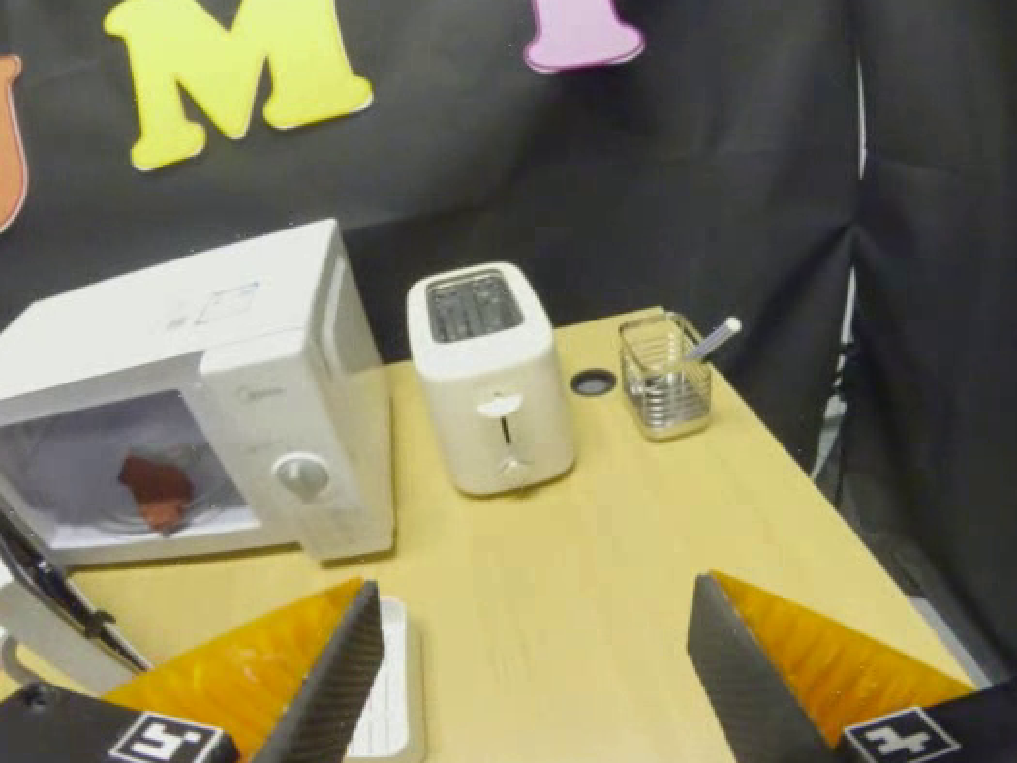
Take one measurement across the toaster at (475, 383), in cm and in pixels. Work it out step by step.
Real size ≈ 11.9 cm
Edges: (425, 396), (558, 362)
Size in the image = √((558 − 425)² + (396 − 362)²) = 137 px
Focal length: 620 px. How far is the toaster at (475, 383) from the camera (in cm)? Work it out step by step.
Distance from the camera = focal length × real size ÷ size in the image = 620 × 11.9 ÷ 137 = 53.9 cm
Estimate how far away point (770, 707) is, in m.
0.08
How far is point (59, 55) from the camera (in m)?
0.60
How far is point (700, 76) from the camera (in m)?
0.77
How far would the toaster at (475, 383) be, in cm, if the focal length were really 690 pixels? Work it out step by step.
Distance from the camera = focal length × real size ÷ size in the image = 690 × 11.9 ÷ 137 = 59.9 cm
